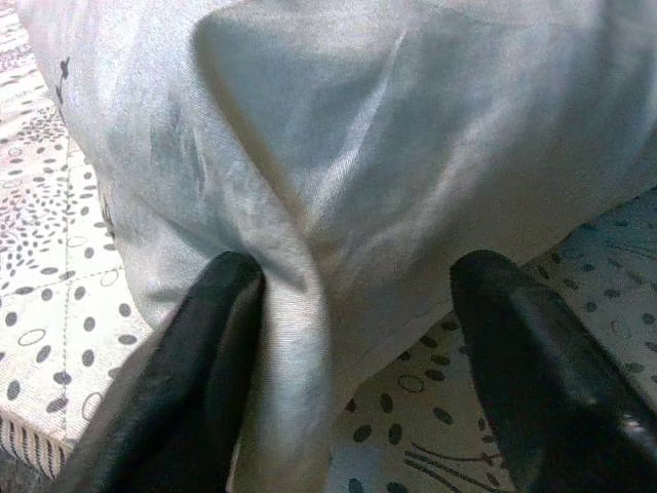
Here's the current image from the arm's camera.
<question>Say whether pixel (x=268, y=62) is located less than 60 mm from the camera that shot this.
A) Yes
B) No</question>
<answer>B)</answer>
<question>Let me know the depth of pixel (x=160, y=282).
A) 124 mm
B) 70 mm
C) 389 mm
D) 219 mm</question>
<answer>A)</answer>
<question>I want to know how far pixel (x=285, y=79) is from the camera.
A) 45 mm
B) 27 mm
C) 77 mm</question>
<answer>C)</answer>
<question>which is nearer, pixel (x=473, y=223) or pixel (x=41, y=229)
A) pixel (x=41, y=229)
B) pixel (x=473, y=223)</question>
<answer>B)</answer>
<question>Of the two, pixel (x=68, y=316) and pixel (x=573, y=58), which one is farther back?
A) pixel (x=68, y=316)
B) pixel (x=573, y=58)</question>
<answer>A)</answer>
